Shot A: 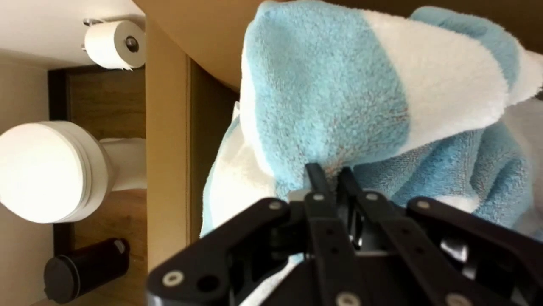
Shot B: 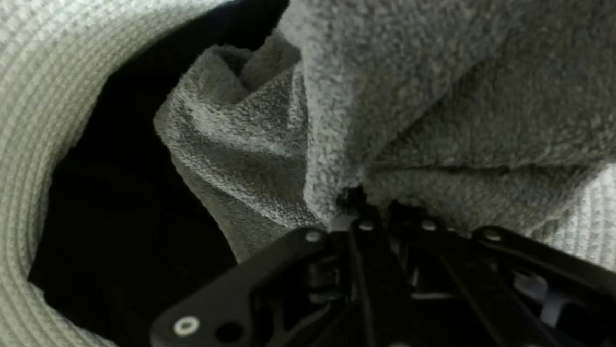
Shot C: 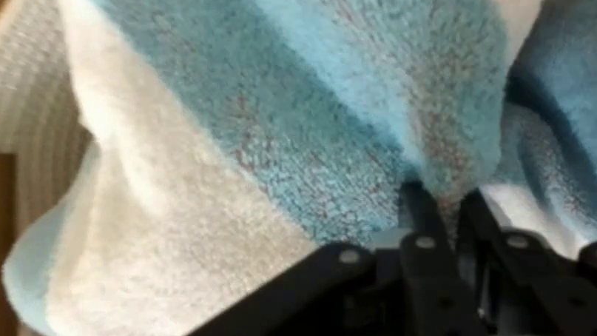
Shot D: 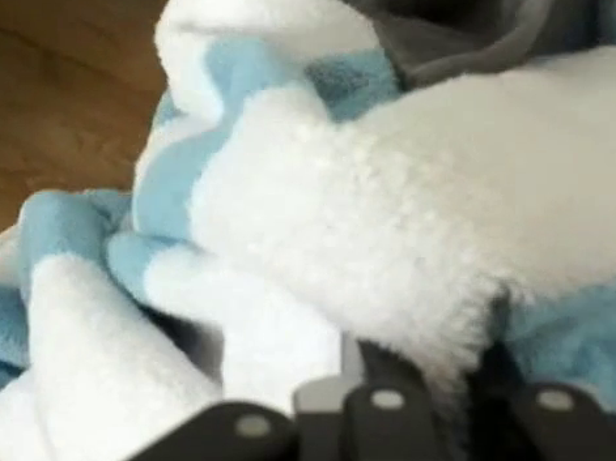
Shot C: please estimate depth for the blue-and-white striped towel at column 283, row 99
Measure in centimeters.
16.2 cm.
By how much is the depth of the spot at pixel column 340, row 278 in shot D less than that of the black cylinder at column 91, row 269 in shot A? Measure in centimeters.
122.0 cm.
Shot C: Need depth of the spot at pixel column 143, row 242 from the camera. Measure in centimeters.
17.8 cm.
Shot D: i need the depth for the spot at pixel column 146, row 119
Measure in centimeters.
122.3 cm.
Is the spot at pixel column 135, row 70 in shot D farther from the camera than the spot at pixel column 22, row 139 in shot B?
Yes.
